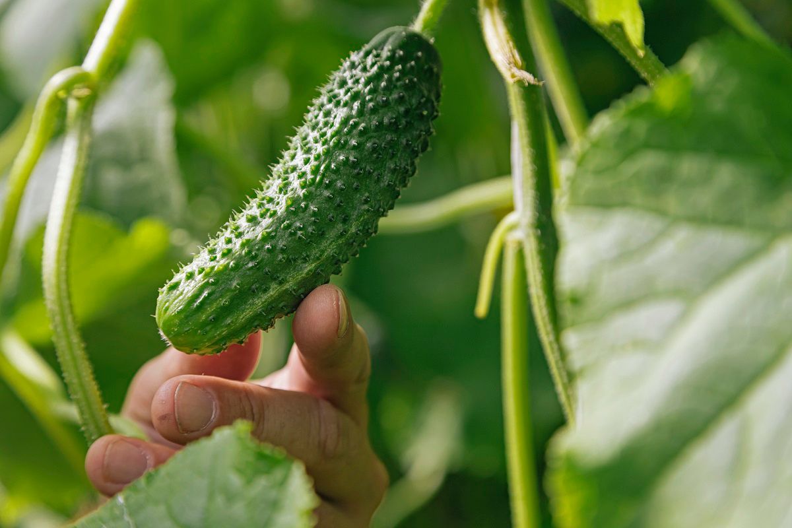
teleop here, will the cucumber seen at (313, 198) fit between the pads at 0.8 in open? no
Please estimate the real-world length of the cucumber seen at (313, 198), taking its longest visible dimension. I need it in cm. roughly 10 cm
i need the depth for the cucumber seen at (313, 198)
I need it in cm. roughly 34 cm
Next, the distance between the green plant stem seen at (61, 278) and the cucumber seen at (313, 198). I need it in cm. roughly 7 cm
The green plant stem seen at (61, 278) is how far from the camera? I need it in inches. roughly 14 in
